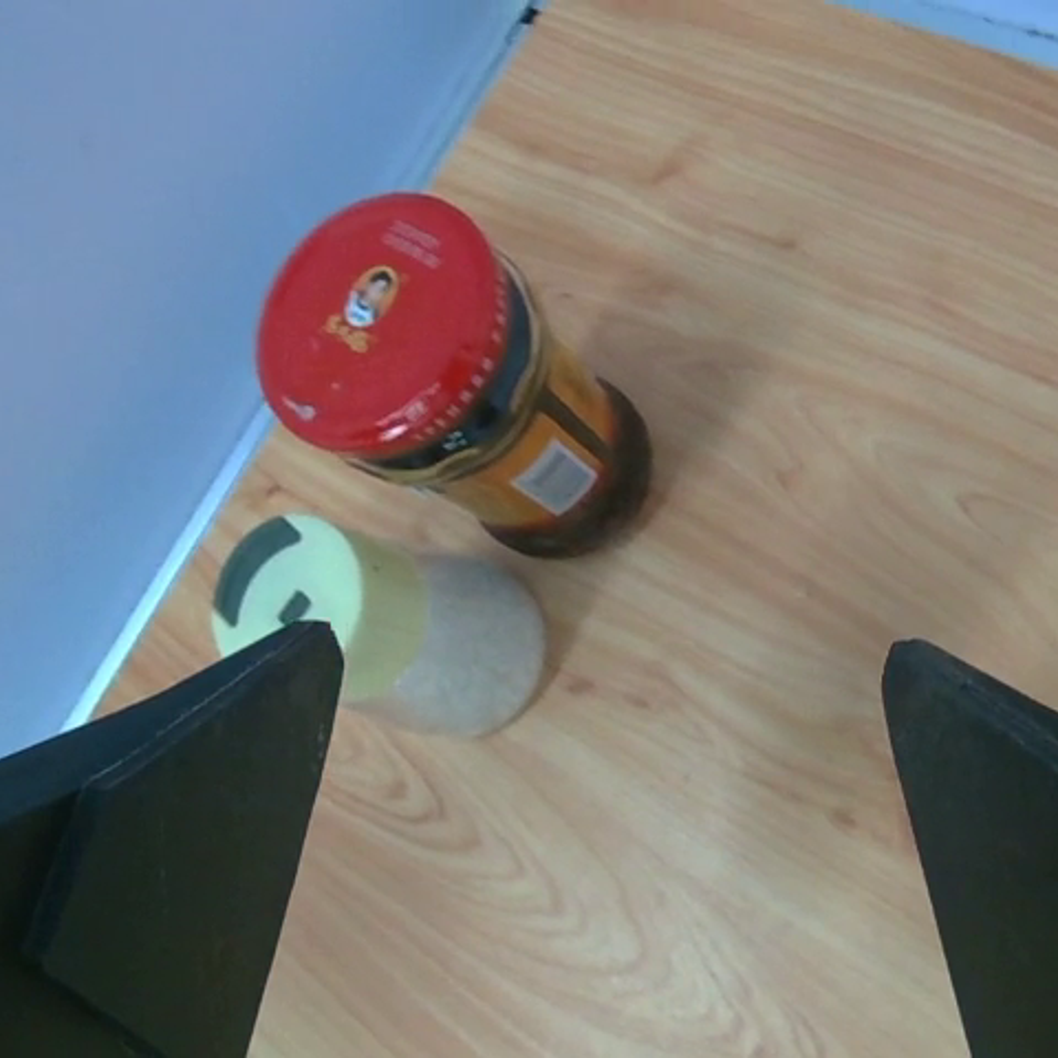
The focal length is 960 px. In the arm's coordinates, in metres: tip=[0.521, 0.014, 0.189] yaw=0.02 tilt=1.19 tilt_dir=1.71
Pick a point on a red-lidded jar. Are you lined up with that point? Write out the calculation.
Red-lidded jar: at (422, 380)
Spot straight below the gripper: (770, 750)
Offset right in the image: about -0.056 m
Offset up in the image: about 0.070 m
Image right, in the arm's axes = (cos(yaw), sin(yaw)) = (cos(0.02), sin(0.02)) = (1.000, 0.020)
Image up, in the arm's axes = (-sin(yaw), cos(yaw)) = (-0.020, 1.000)
Move = offset right * image right + offset up * image up = -0.056 * (1.000, 0.020) + 0.070 * (-0.020, 1.000) = (-0.057, 0.069) m
Goal = tip + move = (0.521, 0.014) + (-0.057, 0.069) = (0.464, 0.083) m
Distance to move = sqrt((-0.057)^2 + 0.069^2) = 0.089 m
Lined up (within 0.02 m)? 0.089 >= 0.02, so no
